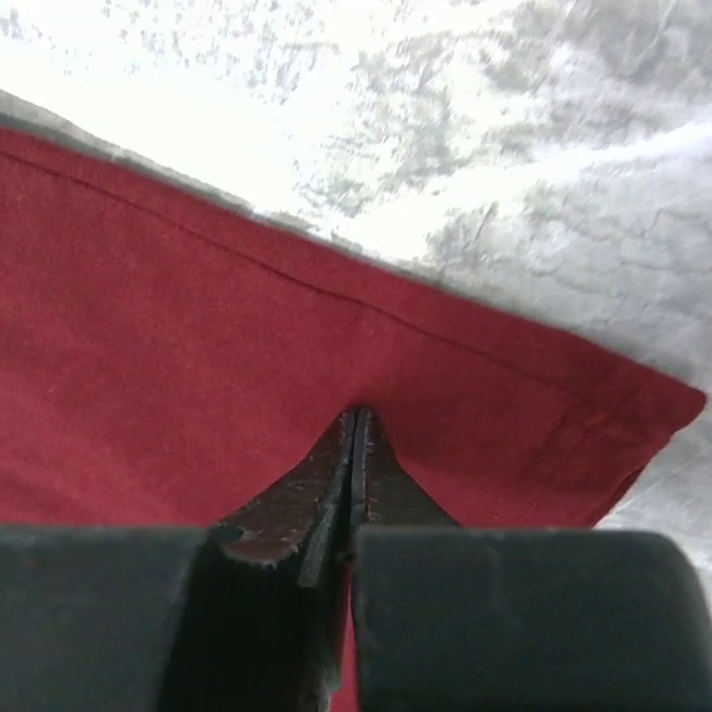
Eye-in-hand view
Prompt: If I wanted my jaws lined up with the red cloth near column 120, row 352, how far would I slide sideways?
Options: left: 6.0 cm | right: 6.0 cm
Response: left: 6.0 cm

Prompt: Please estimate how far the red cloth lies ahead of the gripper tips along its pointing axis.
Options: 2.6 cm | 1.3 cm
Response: 1.3 cm

